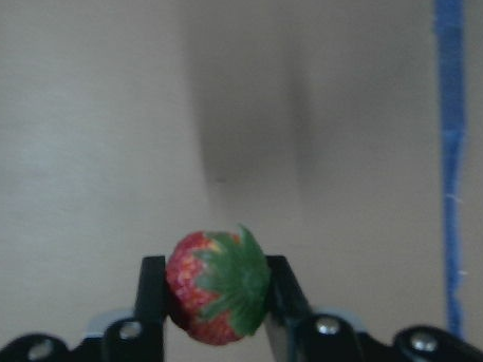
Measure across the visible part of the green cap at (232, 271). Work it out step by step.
Actual size ~ 2.6 cm
Endpoints: (231, 235), (235, 331)
Size in the image = sqrt((235 - 231)**2 + (331 - 235)**2) = 96 px
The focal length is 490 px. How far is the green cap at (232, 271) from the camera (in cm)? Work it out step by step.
Depth = focal length * actual size / size in the image = 490 * 2.6 / 96 = 13.3 cm
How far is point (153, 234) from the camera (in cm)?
21.5
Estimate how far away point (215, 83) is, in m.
0.198
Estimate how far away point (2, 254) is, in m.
0.220
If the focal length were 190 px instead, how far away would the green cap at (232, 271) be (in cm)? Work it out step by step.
Depth = focal length * actual size / size in the image = 190 * 2.6 / 96 = 5.1 cm
